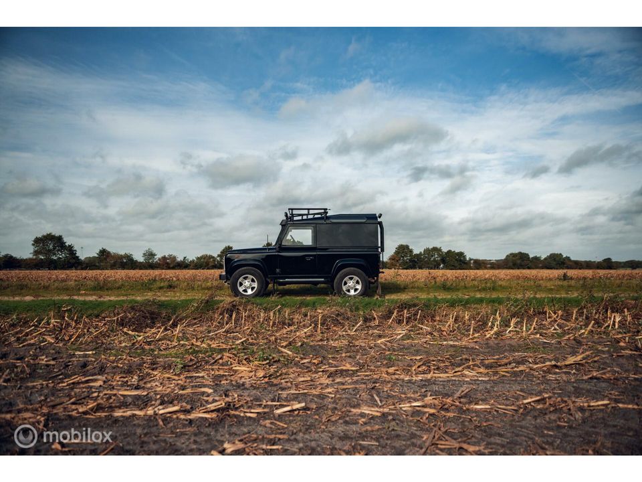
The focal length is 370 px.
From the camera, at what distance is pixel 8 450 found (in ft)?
11.6

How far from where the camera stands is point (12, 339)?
313 inches

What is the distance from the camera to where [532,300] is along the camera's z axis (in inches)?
399

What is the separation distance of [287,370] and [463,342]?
155 inches

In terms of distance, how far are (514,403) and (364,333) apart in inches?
163

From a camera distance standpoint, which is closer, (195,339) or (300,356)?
(300,356)

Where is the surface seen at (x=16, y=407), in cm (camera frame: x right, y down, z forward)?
(-371, 203, 452)

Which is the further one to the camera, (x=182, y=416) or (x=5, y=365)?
(x=5, y=365)

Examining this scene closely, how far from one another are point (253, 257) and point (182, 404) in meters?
8.58

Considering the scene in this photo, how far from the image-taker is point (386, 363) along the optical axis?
622 centimetres

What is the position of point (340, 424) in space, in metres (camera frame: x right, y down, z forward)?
(0.21, 1.98, 3.99)

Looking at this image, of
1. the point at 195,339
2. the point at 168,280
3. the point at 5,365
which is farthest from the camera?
the point at 168,280

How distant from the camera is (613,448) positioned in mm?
3500

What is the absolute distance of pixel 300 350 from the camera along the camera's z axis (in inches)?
279

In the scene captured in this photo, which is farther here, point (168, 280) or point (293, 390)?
point (168, 280)

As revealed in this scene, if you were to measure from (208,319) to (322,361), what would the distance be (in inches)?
163

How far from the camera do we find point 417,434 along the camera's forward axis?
3768mm

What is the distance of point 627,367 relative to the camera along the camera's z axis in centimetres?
605

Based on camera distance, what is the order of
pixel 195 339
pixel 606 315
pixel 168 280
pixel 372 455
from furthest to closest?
1. pixel 168 280
2. pixel 606 315
3. pixel 195 339
4. pixel 372 455

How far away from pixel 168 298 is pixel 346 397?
31.9 feet

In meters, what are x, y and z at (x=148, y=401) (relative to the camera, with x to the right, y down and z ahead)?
(-2.18, 2.02, 4.68)

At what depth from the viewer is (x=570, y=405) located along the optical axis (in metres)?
4.43

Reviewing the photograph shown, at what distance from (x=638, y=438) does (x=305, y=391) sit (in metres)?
3.56
